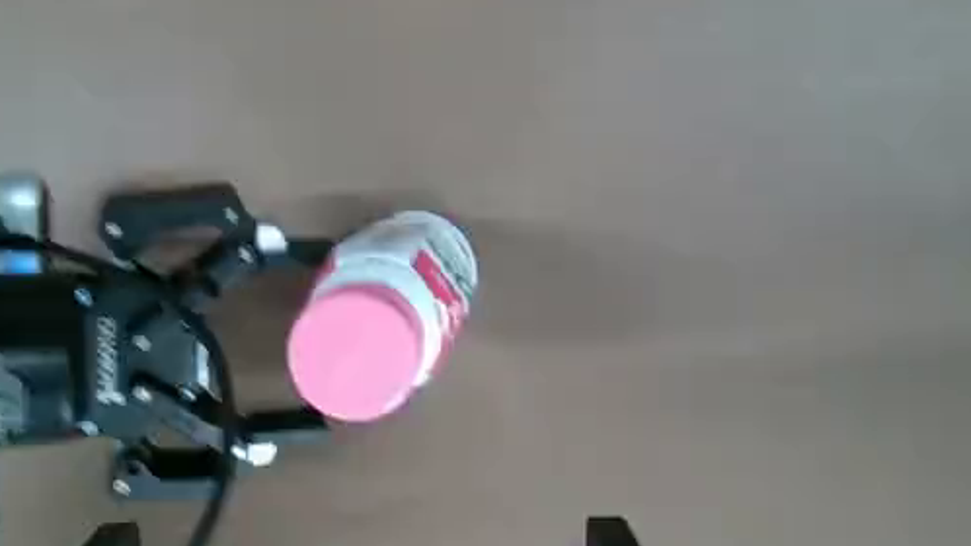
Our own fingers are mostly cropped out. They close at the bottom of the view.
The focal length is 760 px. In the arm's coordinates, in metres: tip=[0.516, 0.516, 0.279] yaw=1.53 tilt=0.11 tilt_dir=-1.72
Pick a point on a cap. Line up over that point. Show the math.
Cap: pixel (353, 351)
Going straight down, the gripper lands at: (453, 310)
Gap right in the picture ≈ -0.016 m
Gap up in the picture ≈ 0.022 m, ignoring height (the point only appears below the landing spot because of the viewpoint)
Picture right, in the arm's axes = (cos(yaw), sin(yaw)) = (cos(1.53), sin(1.53)) = (0.041, 0.999)
Picture up, in the arm's axes = (-sin(yaw), cos(yaw)) = (-0.999, 0.041)
Move = gap right × picture right + gap up × picture up = -0.016 × (0.041, 0.999) + 0.022 × (-0.999, 0.041) = (-0.023, -0.015) m
Target = tip + move = (0.516, 0.516) + (-0.023, -0.015) = (0.493, 0.501) m
Length of the move = √((-0.023)² + (-0.015)²) = 0.027 m
Already lined up (within 0.02 m)? 0.027 ≥ 0.02, so no
